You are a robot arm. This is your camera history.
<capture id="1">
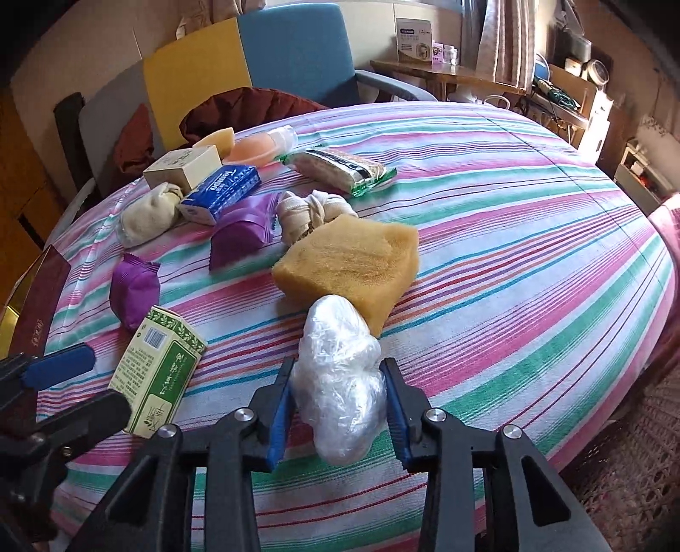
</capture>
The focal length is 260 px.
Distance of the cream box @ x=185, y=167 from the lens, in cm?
20.5

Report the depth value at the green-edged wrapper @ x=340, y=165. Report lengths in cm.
20.8

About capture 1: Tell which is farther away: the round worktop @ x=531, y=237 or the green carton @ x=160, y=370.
round worktop

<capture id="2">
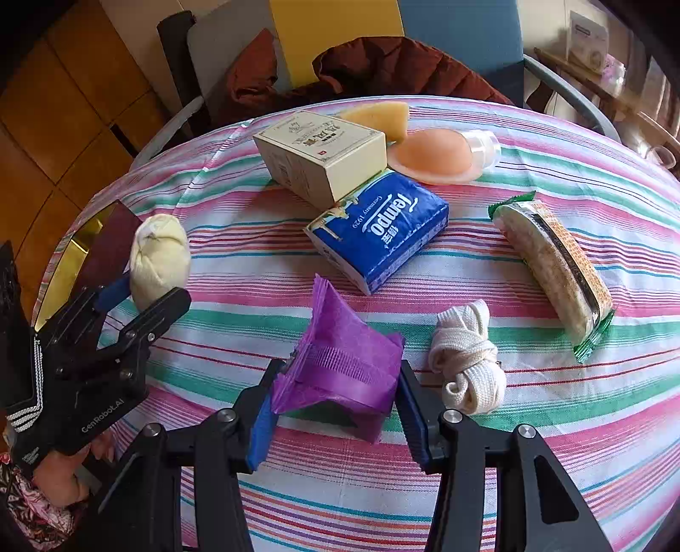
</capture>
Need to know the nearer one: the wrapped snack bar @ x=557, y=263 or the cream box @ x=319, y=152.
wrapped snack bar

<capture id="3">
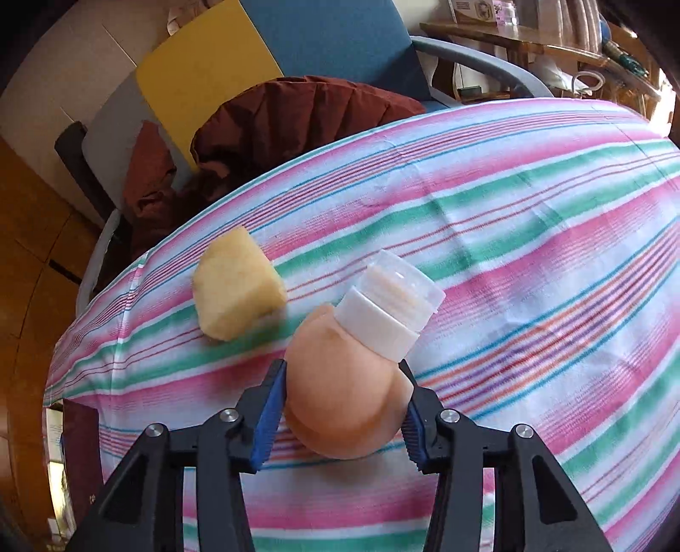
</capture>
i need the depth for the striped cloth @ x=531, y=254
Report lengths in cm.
12.3

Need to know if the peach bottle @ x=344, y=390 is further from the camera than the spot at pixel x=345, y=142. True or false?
false

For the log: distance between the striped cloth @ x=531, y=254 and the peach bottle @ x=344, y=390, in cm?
13.1

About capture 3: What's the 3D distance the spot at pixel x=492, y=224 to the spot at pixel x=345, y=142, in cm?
16.8

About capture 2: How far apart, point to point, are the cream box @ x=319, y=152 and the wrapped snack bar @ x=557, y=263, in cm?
15.5

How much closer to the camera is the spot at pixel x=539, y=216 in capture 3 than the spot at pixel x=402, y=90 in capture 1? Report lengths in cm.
39.4

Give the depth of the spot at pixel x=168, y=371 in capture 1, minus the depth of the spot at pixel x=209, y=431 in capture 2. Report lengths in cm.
4.6

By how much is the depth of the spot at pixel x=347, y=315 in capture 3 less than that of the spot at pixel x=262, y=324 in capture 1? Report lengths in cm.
5.1

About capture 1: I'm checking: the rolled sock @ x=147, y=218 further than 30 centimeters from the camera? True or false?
false

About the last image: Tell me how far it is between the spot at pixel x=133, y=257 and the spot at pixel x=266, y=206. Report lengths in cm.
62.7

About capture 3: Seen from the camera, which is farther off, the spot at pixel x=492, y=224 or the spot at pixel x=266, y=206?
spot at pixel x=266, y=206

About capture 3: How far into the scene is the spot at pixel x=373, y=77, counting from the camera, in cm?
52.0

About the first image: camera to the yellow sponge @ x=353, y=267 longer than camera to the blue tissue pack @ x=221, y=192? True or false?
false

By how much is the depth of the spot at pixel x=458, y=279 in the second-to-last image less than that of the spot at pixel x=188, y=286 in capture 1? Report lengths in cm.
3.1

